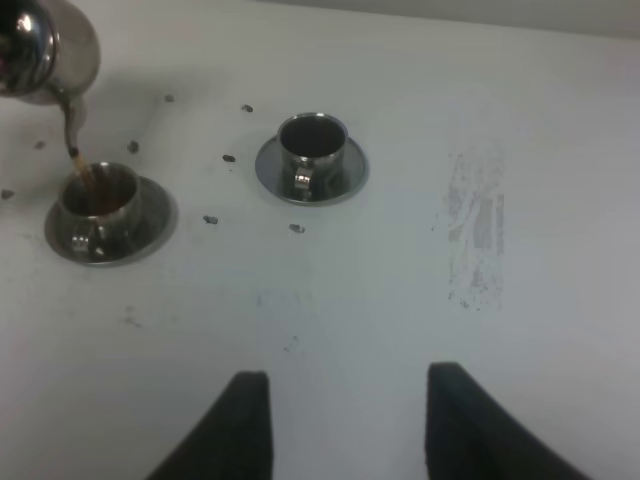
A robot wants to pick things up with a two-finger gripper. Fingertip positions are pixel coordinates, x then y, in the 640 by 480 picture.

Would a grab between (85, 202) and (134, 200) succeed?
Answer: No

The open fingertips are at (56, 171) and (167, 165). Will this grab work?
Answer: No

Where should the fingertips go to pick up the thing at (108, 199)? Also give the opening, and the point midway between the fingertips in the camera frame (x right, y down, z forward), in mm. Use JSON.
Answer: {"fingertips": [[51, 205], [168, 198]], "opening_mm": 90, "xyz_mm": [-165, -34, 480]}

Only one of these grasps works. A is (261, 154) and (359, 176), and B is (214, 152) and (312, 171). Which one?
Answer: A

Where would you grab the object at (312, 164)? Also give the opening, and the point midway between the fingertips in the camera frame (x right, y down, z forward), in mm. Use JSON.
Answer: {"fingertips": [[258, 157], [362, 162]], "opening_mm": 89, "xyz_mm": [-7, -72, 514]}

